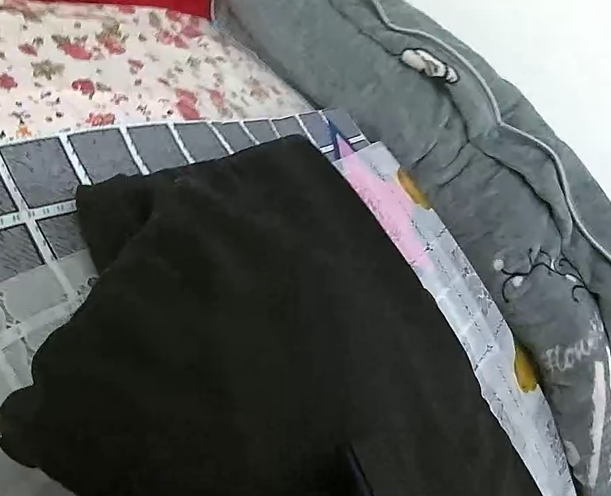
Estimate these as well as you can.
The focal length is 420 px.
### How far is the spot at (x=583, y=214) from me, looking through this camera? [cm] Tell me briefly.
Looking through the camera, the spot at (x=583, y=214) is about 47.1 cm away.

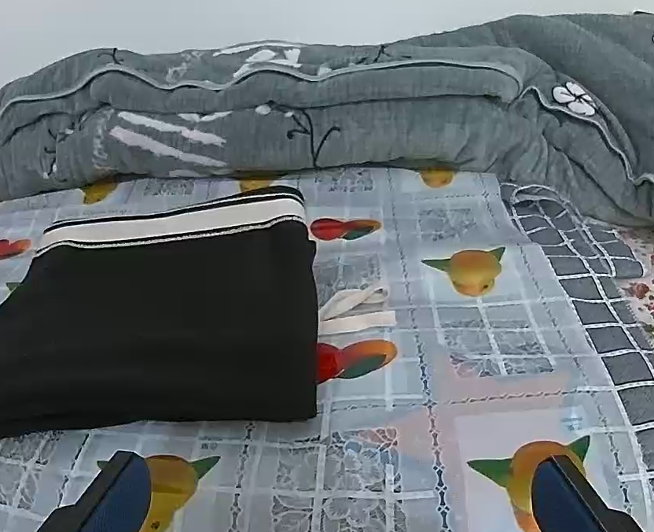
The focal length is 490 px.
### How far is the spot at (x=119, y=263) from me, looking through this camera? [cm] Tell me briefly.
Looking through the camera, the spot at (x=119, y=263) is about 44.9 cm away.

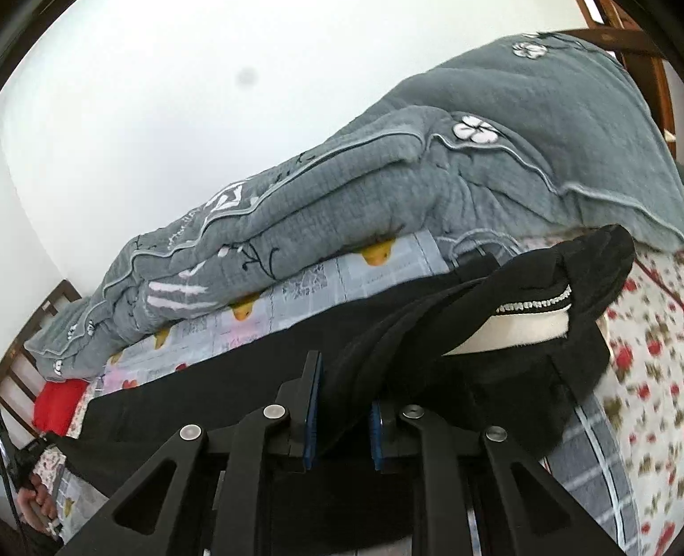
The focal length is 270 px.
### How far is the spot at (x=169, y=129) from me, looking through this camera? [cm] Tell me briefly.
Looking through the camera, the spot at (x=169, y=129) is about 56.0 cm away.

